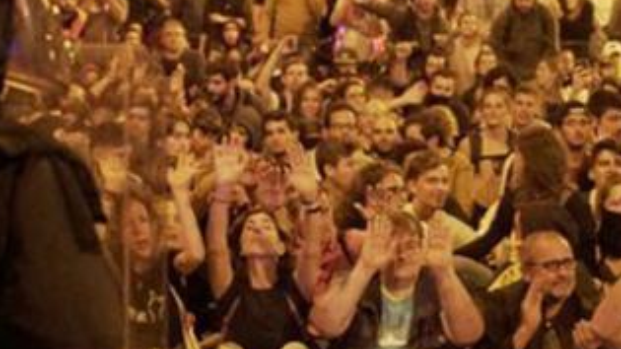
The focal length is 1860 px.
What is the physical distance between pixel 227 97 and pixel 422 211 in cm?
413

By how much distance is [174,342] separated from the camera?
24.4ft

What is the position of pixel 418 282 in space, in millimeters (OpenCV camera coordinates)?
(452, 452, 7837)

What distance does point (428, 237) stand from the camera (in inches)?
306

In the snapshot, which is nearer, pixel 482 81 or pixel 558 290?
pixel 558 290

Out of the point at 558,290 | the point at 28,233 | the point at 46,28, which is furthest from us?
the point at 558,290

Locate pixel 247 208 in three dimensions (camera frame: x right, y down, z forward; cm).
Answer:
(-29, 15, 849)

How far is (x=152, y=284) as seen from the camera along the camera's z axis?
4.55 meters

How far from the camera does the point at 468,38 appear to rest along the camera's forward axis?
14598 mm

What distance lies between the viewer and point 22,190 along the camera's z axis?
246cm

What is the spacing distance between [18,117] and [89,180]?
67 centimetres

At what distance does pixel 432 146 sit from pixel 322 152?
2.54 ft

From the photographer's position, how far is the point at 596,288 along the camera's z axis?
7989 millimetres

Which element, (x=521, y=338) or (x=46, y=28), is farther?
(x=521, y=338)

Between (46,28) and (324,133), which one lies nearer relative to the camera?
(46,28)

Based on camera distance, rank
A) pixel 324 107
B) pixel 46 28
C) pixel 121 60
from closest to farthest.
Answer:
pixel 46 28 < pixel 121 60 < pixel 324 107

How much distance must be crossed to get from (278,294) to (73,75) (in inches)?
173

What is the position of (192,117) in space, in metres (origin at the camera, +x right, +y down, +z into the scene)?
(-0.64, -0.31, 10.03)

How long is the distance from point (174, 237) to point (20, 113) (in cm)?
421

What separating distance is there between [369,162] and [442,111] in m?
2.51

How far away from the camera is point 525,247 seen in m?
7.79

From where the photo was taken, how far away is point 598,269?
876 centimetres

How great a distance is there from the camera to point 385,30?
1587cm
